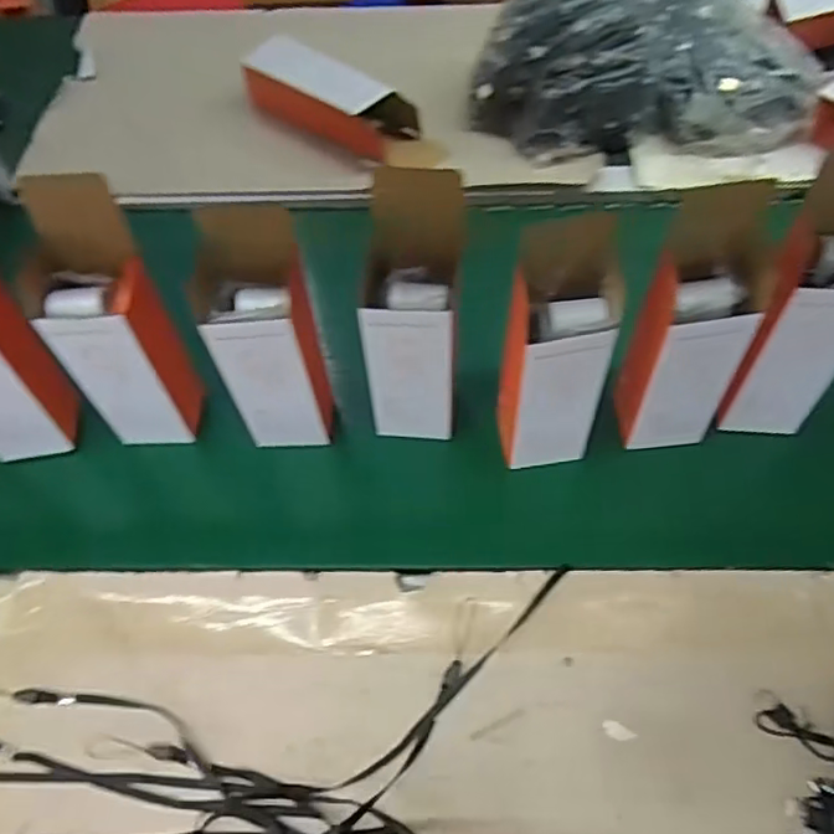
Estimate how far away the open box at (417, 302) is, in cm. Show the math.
Opposite edges: (417, 168), (400, 438)
True size ≈ 20.4 cm
Size in the image = √((417 - 400)² + (438 - 168)²) = 271 px
Focal length ≈ 740 px
Depth = focal length × true size / size in the image = 740 × 20.4 / 271 = 55.7 cm
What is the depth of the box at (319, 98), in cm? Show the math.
Opposite edges: (244, 58), (416, 139)
True size ≈ 20.8 cm
Size in the image = √((416 - 244)² + (139 - 58)²) = 190 px
Depth = focal length × true size / size in the image = 740 × 20.8 / 190 = 81.0 cm
